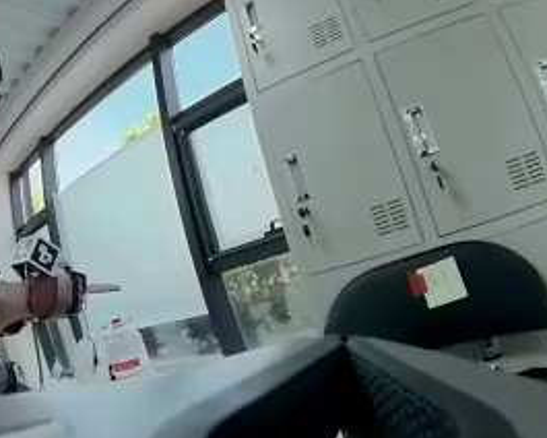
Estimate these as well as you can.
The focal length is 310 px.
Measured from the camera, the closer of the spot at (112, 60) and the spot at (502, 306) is the spot at (502, 306).
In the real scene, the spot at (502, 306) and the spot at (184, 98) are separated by 1.94 metres, point to point.
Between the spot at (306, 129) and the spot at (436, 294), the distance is 0.43 metres.
